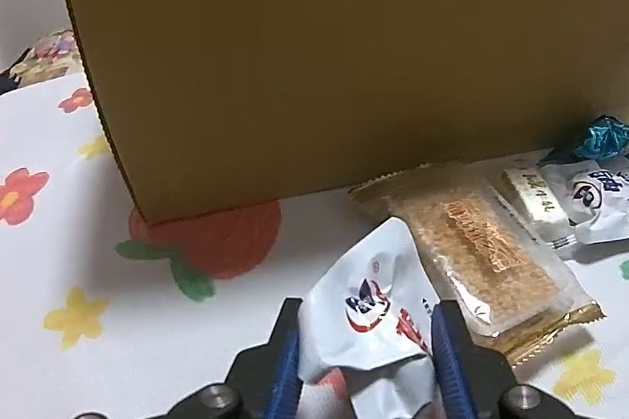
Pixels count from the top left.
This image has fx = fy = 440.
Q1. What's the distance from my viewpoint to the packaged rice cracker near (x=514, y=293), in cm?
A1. Around 15 cm.

